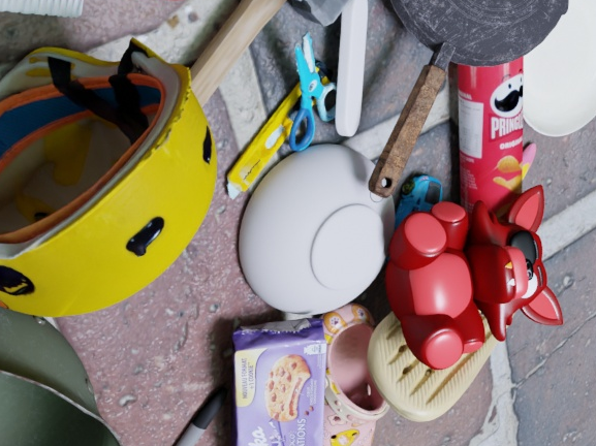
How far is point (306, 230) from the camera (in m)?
0.90
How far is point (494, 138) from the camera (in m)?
0.97
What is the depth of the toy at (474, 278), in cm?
96.3
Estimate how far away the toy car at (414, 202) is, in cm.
101.4
